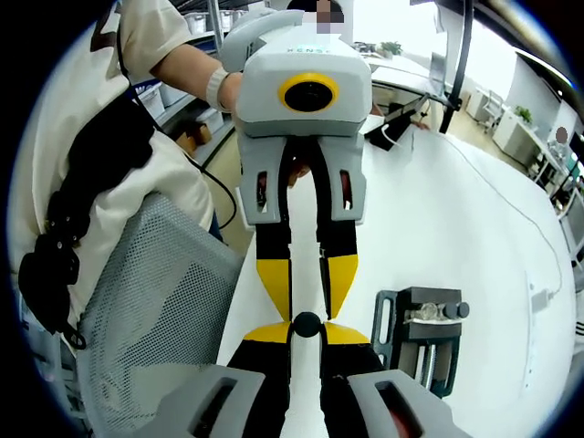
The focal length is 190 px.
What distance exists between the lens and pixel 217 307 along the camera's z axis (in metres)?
0.246

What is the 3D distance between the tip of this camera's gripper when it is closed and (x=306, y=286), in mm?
115

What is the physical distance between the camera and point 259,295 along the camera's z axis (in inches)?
9.33

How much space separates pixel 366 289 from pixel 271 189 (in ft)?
0.604

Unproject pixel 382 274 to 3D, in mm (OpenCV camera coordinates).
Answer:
(108, 59, 241)

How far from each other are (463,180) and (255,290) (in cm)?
49.7

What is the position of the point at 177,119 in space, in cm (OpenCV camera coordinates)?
(-106.2, -95.0, 118.3)

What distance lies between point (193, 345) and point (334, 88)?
311mm

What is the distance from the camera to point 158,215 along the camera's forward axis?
16.8cm

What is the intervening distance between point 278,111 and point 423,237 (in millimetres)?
282

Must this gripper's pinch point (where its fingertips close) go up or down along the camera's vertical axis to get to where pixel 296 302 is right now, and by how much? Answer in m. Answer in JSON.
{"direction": "down", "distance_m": 0.028}

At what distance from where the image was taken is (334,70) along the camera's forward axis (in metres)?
0.067

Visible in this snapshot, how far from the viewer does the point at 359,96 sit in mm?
81

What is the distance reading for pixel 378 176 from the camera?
33.8 centimetres

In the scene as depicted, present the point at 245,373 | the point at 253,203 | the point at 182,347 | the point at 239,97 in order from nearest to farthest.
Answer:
the point at 245,373 → the point at 239,97 → the point at 253,203 → the point at 182,347

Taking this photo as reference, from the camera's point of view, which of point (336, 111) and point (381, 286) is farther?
point (381, 286)

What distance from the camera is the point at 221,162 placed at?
1.621m

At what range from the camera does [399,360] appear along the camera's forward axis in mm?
159

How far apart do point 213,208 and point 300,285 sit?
17.8 cm

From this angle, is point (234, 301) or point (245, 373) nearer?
point (245, 373)

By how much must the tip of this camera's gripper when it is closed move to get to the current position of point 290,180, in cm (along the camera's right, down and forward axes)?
(-1.4, -10.5, 3.7)

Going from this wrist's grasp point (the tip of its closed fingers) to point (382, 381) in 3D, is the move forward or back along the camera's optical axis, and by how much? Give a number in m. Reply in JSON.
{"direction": "back", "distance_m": 0.078}

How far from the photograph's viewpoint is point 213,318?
0.780ft

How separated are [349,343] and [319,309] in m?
0.149

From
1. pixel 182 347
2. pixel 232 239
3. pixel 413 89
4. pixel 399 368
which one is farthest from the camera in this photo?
pixel 232 239

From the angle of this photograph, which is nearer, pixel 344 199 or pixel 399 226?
pixel 344 199

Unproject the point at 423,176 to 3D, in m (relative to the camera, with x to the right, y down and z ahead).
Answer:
(0.255, -0.114, 0.338)
